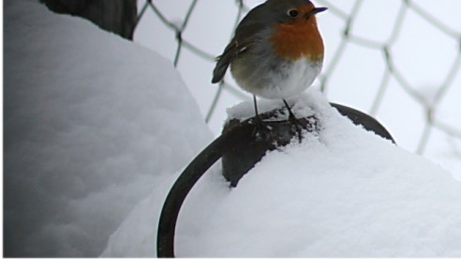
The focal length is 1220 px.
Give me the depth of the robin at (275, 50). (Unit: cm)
109.0 centimeters.
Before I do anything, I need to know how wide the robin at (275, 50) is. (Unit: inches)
3.3 inches.
